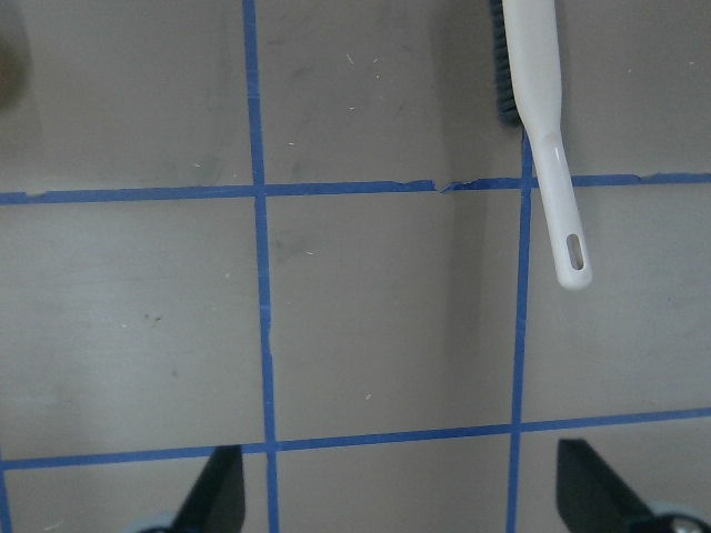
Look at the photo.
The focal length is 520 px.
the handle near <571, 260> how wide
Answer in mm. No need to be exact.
approx. 24mm
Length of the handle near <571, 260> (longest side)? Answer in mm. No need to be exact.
approx. 120mm
